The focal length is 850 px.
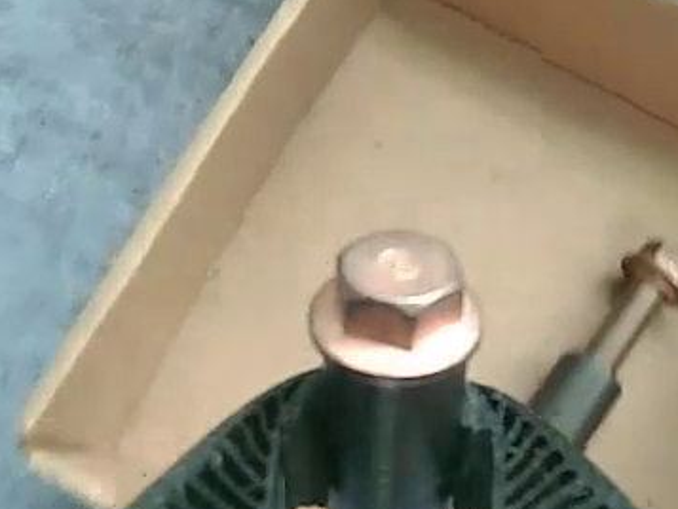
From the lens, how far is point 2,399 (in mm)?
223

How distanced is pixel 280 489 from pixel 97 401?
103 mm

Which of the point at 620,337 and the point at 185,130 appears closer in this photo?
the point at 620,337

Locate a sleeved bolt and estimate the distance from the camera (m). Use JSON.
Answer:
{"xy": [390, 348], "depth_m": 0.094}

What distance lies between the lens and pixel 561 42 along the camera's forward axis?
23.1 cm

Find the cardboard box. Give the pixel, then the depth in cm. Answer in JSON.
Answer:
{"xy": [228, 187], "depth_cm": 20.7}

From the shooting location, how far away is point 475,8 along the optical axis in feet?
0.784

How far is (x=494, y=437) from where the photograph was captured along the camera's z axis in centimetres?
10.4

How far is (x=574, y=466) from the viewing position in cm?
9.8

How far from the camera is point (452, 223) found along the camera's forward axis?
9.12 inches

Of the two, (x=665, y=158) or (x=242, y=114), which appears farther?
(x=665, y=158)

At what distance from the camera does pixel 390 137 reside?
0.237 meters

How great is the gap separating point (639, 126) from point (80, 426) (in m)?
0.165

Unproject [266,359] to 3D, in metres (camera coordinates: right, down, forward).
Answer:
(-0.018, 0.027, 0.223)

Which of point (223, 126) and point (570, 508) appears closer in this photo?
point (570, 508)

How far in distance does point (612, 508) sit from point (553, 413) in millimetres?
115

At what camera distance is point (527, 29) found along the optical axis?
234 millimetres

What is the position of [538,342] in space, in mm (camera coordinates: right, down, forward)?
(53, 24, 224)

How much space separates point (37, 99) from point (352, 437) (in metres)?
0.174
